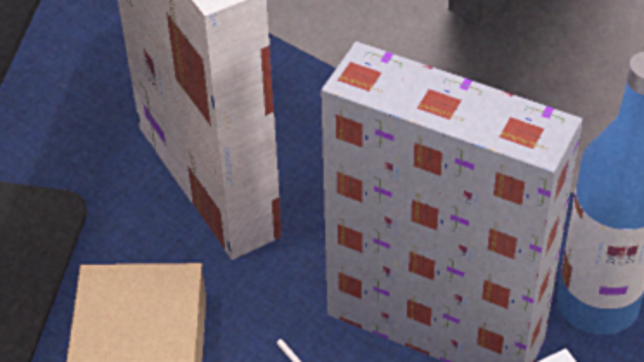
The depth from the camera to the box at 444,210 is 109.7 cm.
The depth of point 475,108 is 104.8 cm.
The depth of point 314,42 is 279.0 cm.
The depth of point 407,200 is 110.9 cm.
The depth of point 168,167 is 139.7 cm.
